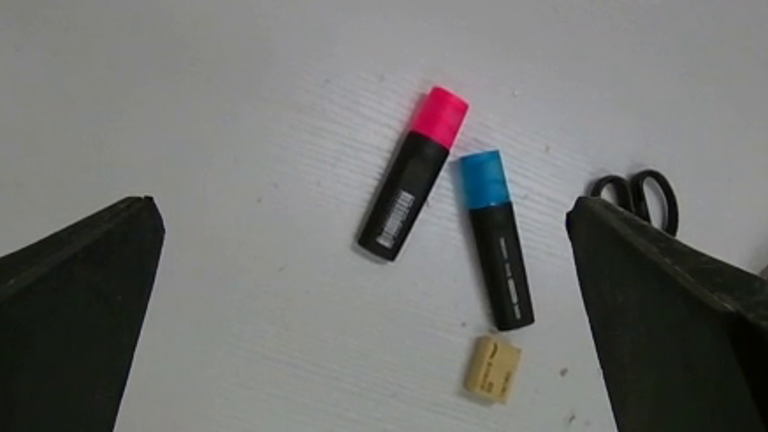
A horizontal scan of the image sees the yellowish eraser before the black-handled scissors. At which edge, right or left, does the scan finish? right
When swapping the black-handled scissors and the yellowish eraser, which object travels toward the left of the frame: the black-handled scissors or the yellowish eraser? the black-handled scissors
